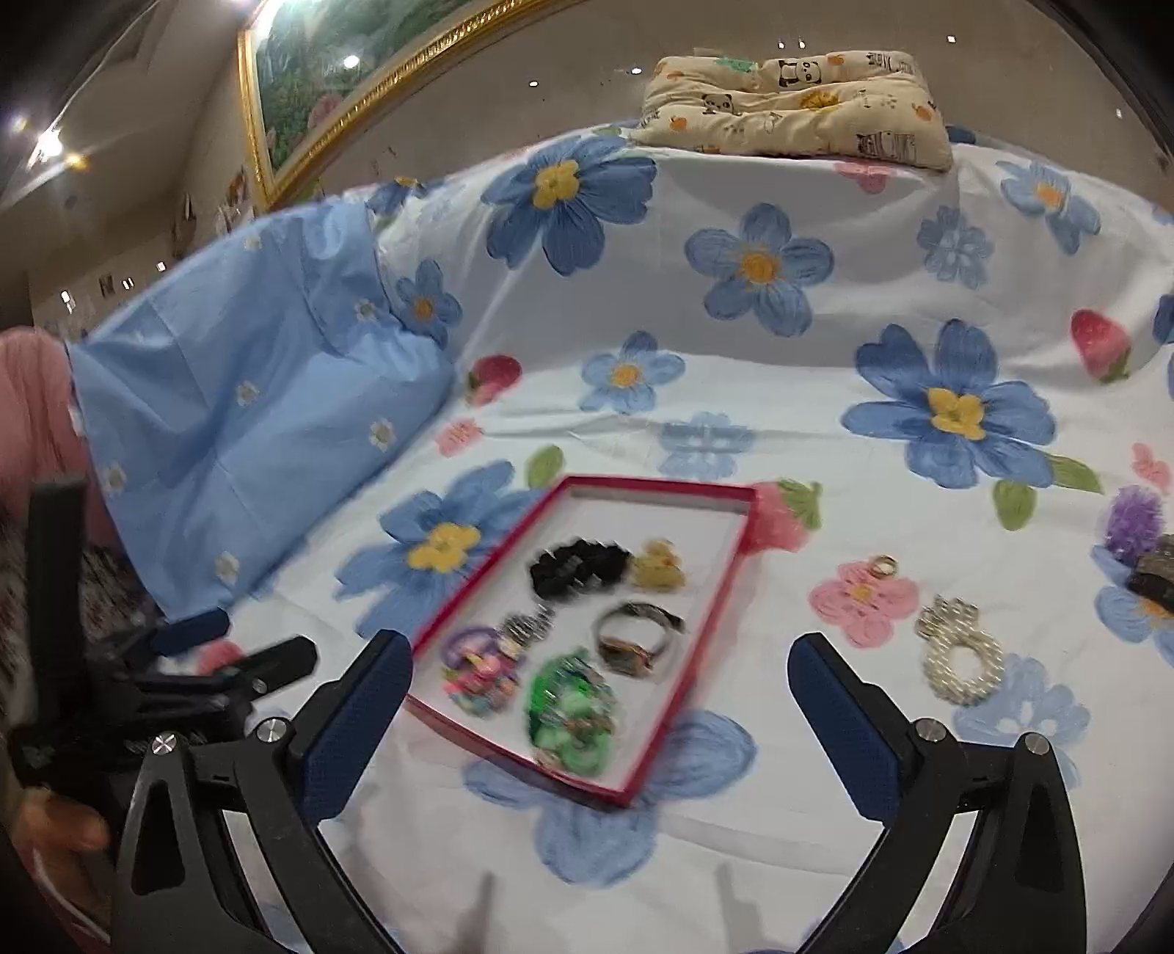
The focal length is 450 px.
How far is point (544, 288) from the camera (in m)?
0.594
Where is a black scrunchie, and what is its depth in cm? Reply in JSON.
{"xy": [577, 567], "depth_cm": 37.5}
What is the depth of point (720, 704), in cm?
25.1
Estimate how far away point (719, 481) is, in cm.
45.6
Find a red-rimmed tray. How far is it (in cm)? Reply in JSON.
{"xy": [667, 624], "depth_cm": 31.5}
